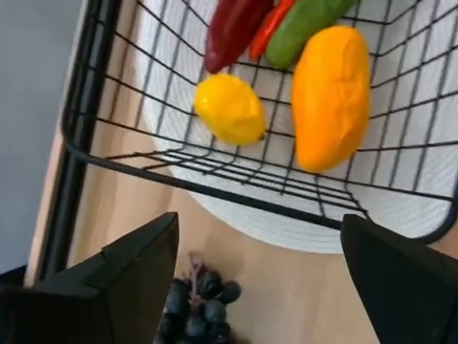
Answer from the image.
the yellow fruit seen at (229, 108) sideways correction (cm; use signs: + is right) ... -1.8
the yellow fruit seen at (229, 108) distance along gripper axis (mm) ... 156
